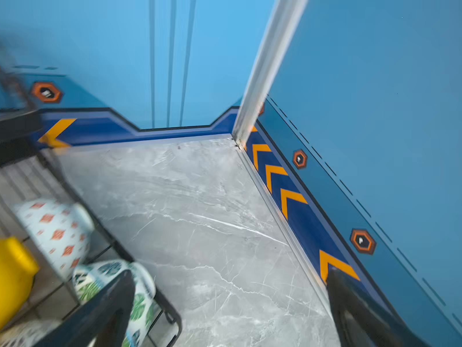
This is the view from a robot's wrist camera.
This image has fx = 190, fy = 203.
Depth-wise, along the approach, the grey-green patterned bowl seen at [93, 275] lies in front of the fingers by 7.3 centimeters.
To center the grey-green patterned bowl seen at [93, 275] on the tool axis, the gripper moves 14.7 centimeters left and 9.7 centimeters down.
